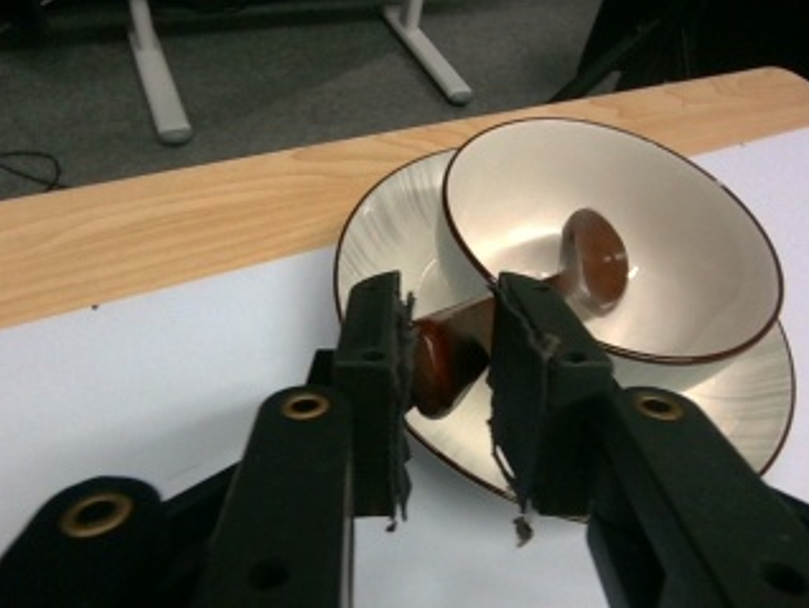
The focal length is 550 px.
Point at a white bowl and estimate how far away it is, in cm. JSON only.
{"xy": [540, 169], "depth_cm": 21.9}
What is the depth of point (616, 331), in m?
0.226
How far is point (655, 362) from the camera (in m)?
0.149
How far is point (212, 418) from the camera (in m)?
0.197
